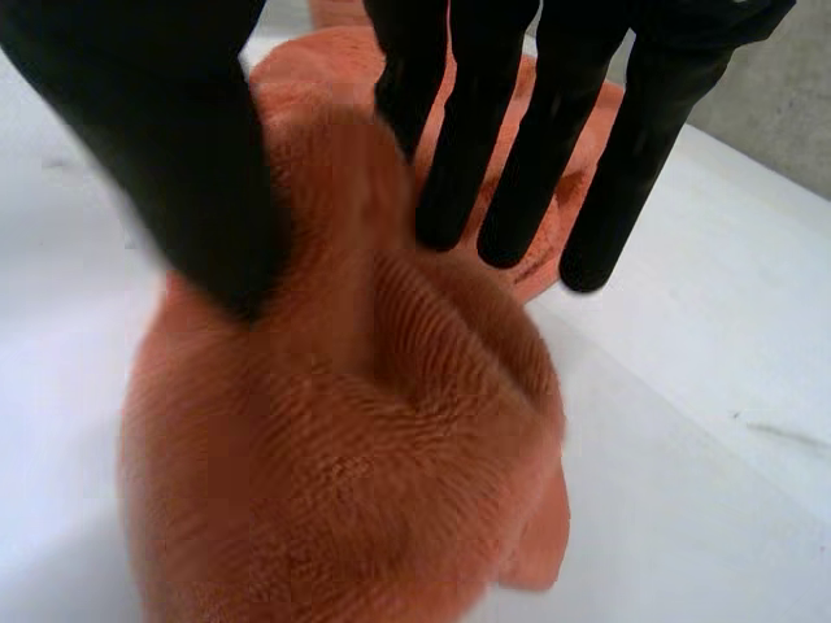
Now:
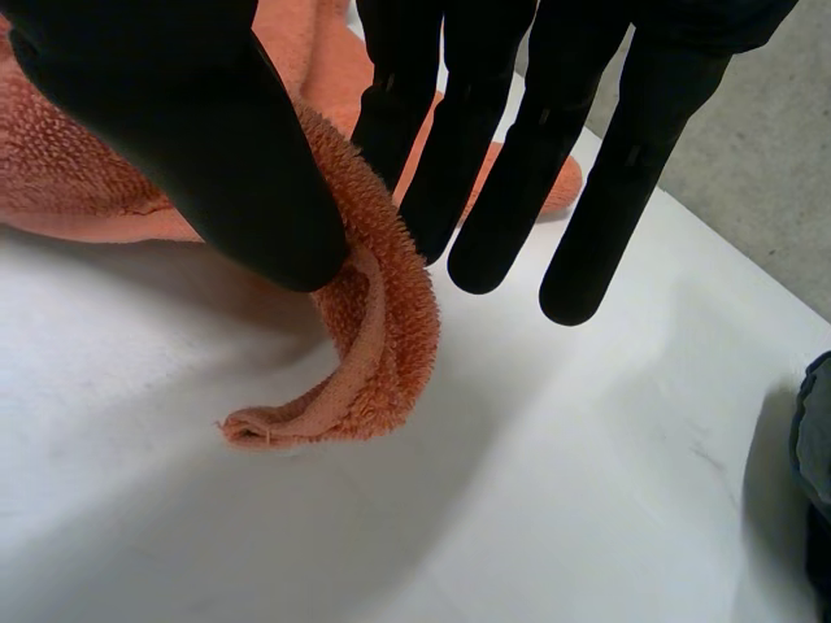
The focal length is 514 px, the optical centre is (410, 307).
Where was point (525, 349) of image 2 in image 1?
out of view
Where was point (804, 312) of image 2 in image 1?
out of view
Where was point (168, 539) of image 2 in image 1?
out of view
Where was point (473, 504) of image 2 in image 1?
out of view
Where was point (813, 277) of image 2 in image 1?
out of view
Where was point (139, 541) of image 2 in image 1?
out of view
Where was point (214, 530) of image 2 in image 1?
out of view
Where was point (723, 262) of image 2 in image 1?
out of view
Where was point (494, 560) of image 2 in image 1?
out of view
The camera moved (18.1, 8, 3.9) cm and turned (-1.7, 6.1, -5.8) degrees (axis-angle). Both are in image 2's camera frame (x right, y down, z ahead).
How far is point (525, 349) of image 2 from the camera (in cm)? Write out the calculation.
Match in image 1: out of view, so can't triangulate
Depth: about 22.7 cm
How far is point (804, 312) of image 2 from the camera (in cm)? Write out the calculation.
Match in image 1: out of view, so can't triangulate
Depth: about 49.1 cm
